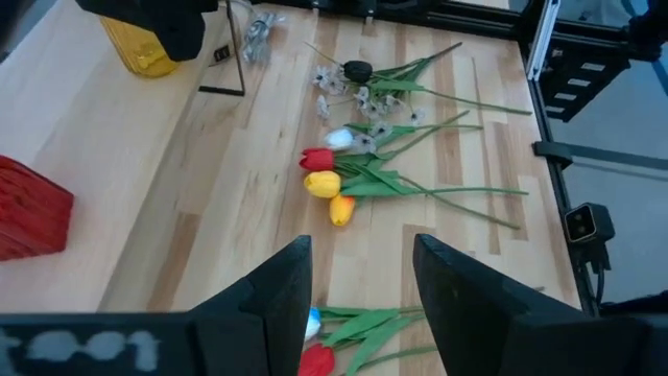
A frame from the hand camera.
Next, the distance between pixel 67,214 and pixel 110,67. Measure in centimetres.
17.6 centimetres or so.
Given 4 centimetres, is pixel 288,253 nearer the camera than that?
no
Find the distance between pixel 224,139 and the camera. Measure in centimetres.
Roughly 50.2 centimetres.
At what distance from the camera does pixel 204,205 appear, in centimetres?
Looks like 44.7 centimetres.
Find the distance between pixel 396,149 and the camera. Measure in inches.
20.4 inches or so.
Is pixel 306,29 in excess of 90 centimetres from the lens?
no
